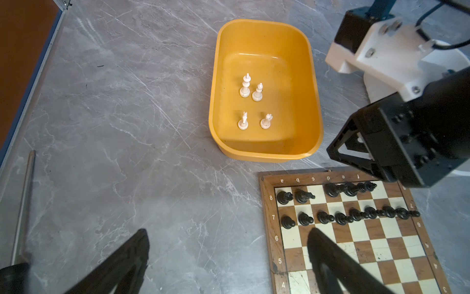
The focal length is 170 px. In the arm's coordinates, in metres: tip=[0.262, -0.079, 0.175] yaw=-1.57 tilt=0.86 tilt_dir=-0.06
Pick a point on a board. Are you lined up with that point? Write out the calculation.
Board: at (389, 245)
Spot straight below the gripper: (219, 225)
Error right in the picture ≈ 0.242 m
Error up in the picture ≈ -0.026 m
Picture right, in the arm's axes = (cos(yaw), sin(yaw)) = (cos(-1.57), sin(-1.57)) = (0.001, -1.000)
Picture up, in the arm's axes = (-sin(yaw), cos(yaw)) = (1.000, 0.001)
Move = error right × picture right + error up × picture up = 0.242 × (0.001, -1.000) + (-0.026) × (1.000, 0.001) = (-0.026, -0.242) m
New position = tip + move = (0.262, -0.079) + (-0.026, -0.242) = (0.236, -0.321) m
Length of the move = √((-0.026)² + (-0.242)²) = 0.243 m
Lined up (within 0.02 m)? 0.243 ≥ 0.02, so no
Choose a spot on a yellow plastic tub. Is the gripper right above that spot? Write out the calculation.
Yellow plastic tub: at (266, 49)
Spot straight below the gripper: (219, 225)
Error right in the picture ≈ 0.091 m
Error up in the picture ≈ 0.310 m
Picture right, in the arm's axes = (cos(yaw), sin(yaw)) = (cos(-1.57), sin(-1.57)) = (0.001, -1.000)
Picture up, in the arm's axes = (-sin(yaw), cos(yaw)) = (1.000, 0.001)
Move = error right × picture right + error up × picture up = 0.091 × (0.001, -1.000) + 0.310 × (1.000, 0.001) = (0.310, -0.091) m
New position = tip + move = (0.262, -0.079) + (0.310, -0.091) = (0.572, -0.170) m
Length of the move = √(0.310² + (-0.091)²) = 0.323 m
Lined up (within 0.02 m)? 0.323 ≥ 0.02, so no
